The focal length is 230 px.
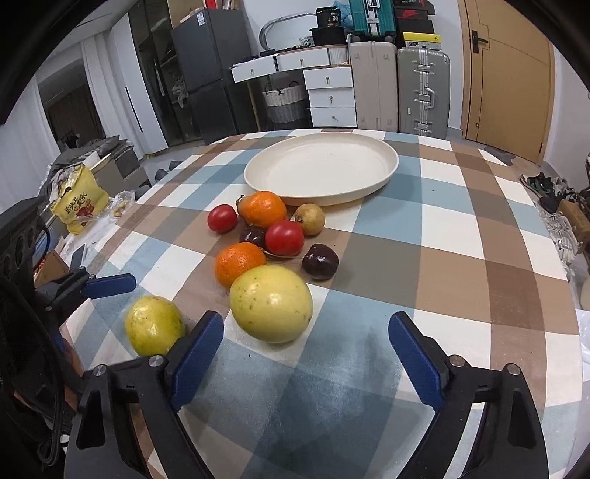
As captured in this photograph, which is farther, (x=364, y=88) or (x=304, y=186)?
(x=364, y=88)

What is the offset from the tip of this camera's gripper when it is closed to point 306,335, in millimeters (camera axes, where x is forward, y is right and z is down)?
(17, -1, 17)

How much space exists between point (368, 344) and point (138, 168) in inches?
78.24

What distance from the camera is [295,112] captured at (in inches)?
60.81

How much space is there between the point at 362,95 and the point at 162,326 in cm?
163.8

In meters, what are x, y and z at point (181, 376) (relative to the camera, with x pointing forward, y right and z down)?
(0.066, -0.046, 0.045)

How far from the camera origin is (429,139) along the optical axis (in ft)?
1.13

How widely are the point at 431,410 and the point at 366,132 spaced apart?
442 millimetres

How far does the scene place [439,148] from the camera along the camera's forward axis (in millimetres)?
315

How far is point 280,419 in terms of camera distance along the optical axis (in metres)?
0.11

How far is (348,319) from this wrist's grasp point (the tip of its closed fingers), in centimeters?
3.5

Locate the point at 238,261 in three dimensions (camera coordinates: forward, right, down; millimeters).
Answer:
(151, -47, 4)

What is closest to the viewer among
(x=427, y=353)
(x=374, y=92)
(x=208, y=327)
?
(x=427, y=353)

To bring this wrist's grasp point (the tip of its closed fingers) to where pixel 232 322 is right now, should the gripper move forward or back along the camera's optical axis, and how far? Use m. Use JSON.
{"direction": "forward", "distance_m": 0.031}

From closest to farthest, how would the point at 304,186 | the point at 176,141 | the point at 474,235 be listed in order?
the point at 474,235
the point at 304,186
the point at 176,141

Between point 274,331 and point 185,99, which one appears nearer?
point 274,331

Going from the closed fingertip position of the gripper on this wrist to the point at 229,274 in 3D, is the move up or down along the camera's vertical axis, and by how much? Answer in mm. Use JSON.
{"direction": "up", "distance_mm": 24}

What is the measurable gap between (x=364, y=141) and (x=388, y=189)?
113 mm

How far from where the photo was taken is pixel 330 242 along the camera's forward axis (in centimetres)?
20.2

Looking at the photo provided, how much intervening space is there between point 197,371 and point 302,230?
134 mm

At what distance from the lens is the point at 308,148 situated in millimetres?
336

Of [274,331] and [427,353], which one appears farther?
[274,331]

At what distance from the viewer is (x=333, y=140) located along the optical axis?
32.9cm

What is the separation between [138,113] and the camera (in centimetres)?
195.5

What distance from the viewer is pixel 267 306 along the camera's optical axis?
0.377 ft

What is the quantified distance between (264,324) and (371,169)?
0.24 metres

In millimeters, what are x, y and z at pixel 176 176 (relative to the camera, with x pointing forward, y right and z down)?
(399, -273, -167)
